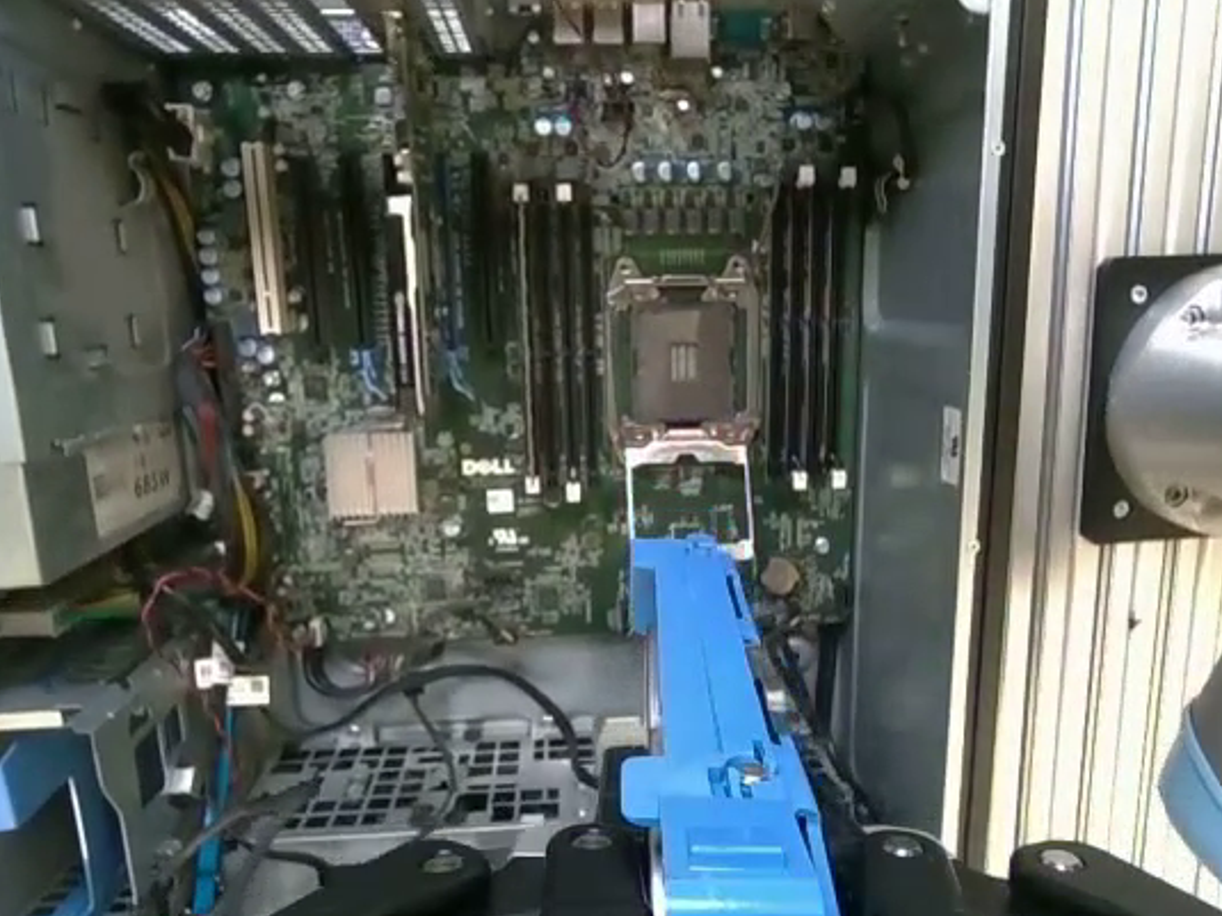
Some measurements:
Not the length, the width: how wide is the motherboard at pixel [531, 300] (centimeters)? Just about 31.0 cm.
